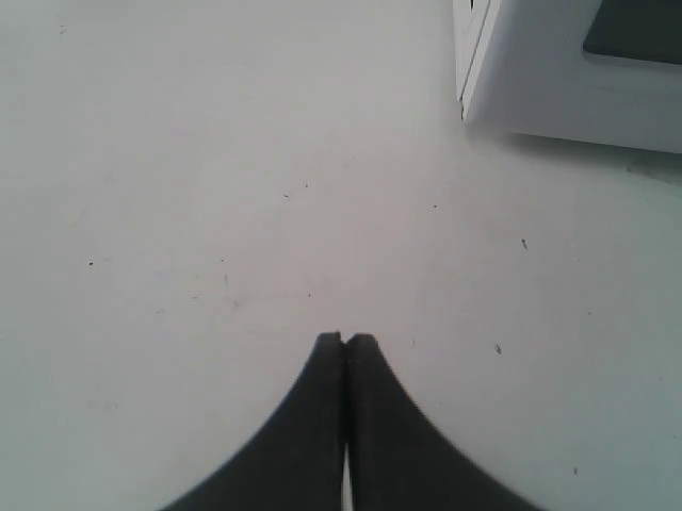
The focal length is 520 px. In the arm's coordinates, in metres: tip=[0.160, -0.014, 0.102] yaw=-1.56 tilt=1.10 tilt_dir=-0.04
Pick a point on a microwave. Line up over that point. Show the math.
Microwave: at (554, 86)
Going straight down, the gripper lands: below the picture
Error right in the picture ≈ 0.128 m
Error up in the picture ≈ 0.211 m
Picture right, in the arm's axes = (cos(yaw), sin(yaw)) = (cos(-1.56), sin(-1.56)) = (0.011, -1.000)
Picture up, in the arm's axes = (-sin(yaw), cos(yaw)) = (1.000, 0.011)
Move = error right × picture right + error up × picture up = 0.128 × (0.011, -1.000) + 0.211 × (1.000, 0.011) = (0.212, -0.126) m
Target = tip + move = (0.160, -0.014) + (0.212, -0.126) = (0.372, -0.140) m
Distance to move = √(0.212² + (-0.126)²) = 0.247 m
Lined up before moving (within 0.02 m)? 0.247 ≥ 0.02, so no
